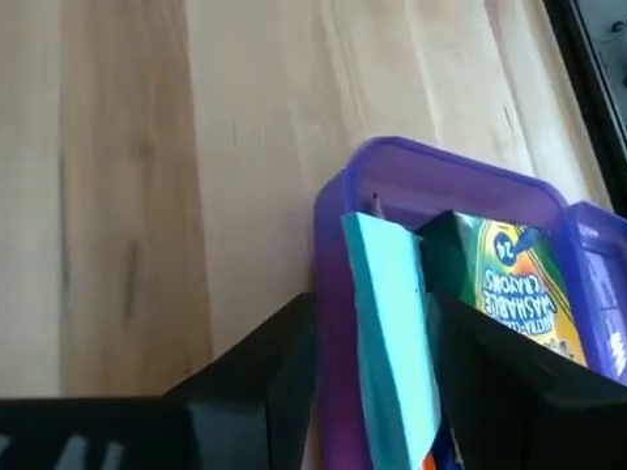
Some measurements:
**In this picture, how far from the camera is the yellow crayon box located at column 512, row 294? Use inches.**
6.9 in

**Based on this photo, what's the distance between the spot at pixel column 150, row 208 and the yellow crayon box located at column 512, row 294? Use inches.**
5.8 in

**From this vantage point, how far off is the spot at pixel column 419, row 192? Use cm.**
19.8 cm

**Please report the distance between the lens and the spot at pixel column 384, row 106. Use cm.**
21.9 cm

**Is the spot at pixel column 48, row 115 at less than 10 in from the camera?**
yes

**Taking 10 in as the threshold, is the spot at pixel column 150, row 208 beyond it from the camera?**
no

